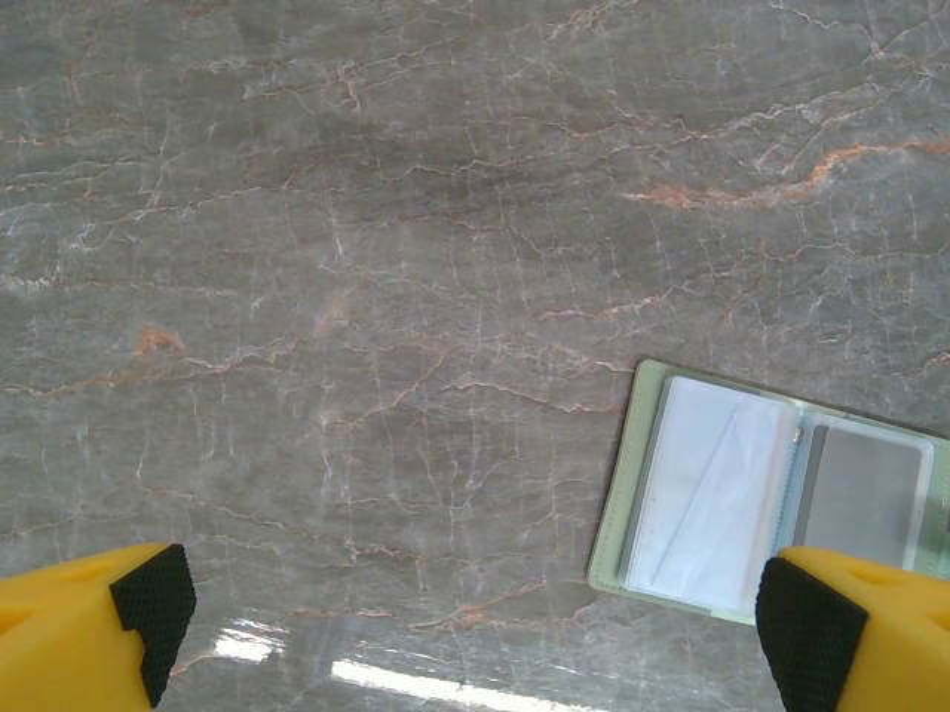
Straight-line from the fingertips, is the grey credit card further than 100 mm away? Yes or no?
Yes.
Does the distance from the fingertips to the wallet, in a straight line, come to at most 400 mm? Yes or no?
Yes.
